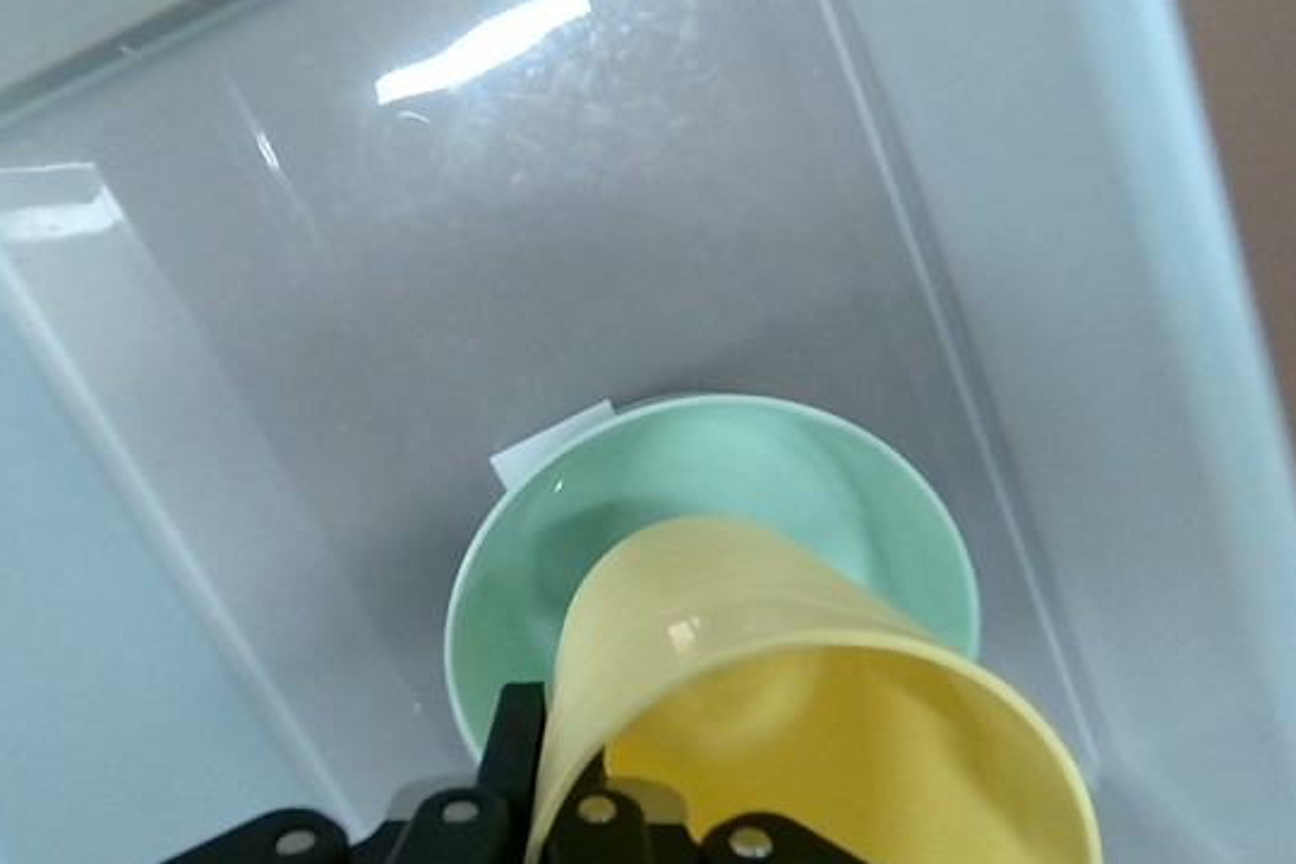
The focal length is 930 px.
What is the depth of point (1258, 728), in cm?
26.8
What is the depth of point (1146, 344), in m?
0.242
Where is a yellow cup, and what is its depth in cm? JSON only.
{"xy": [706, 663], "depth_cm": 12.7}
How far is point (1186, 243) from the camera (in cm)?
23.4
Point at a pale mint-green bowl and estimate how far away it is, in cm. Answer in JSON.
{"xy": [786, 466], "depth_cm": 24.5}
